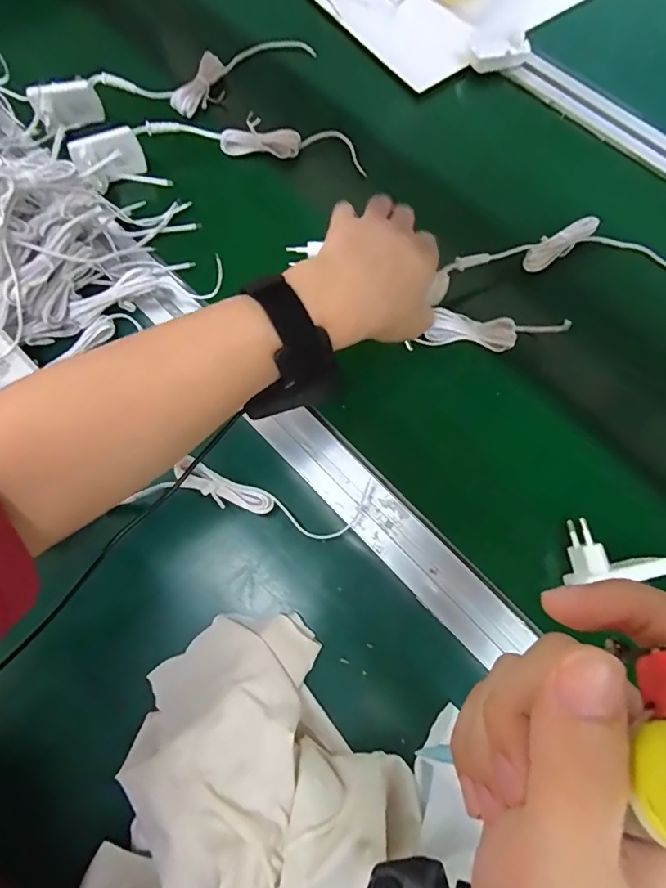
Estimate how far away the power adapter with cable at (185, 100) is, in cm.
47.9
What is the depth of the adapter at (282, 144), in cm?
45.5
